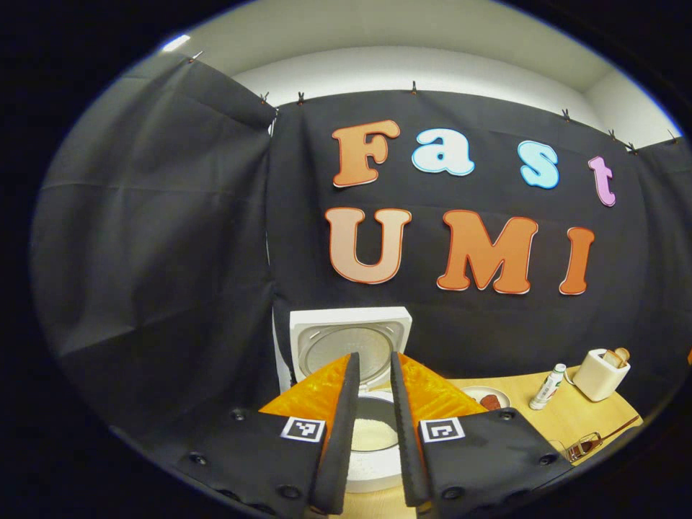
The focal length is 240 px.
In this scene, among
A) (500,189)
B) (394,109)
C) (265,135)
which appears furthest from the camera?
(265,135)

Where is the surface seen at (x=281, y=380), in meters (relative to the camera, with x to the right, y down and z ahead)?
(-0.383, 0.760, 1.089)

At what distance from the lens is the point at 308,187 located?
940mm

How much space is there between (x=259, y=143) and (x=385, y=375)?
1.108 meters

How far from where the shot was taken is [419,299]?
776mm

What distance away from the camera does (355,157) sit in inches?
32.67

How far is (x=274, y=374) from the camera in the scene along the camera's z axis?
995 millimetres

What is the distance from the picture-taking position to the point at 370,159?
2.668 ft

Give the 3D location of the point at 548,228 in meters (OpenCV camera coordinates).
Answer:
(0.717, -0.133, 0.583)

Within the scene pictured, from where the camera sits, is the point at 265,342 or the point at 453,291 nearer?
the point at 453,291

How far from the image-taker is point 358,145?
0.821 metres

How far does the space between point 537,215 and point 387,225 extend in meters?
0.567

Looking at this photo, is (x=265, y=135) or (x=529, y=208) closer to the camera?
(x=529, y=208)

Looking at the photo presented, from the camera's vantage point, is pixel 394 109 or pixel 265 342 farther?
pixel 265 342

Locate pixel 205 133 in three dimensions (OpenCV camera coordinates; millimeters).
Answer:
(-524, -502, 595)

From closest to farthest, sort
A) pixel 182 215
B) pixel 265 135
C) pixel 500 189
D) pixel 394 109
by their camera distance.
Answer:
pixel 182 215, pixel 500 189, pixel 394 109, pixel 265 135

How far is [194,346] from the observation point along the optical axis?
587 millimetres

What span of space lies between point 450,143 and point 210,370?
1.273 metres

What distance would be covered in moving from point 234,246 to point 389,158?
692 mm

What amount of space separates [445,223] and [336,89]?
0.954 m

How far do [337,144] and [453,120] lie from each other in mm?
491

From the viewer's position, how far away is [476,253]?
2.264 feet

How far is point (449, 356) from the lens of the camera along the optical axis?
0.739 m
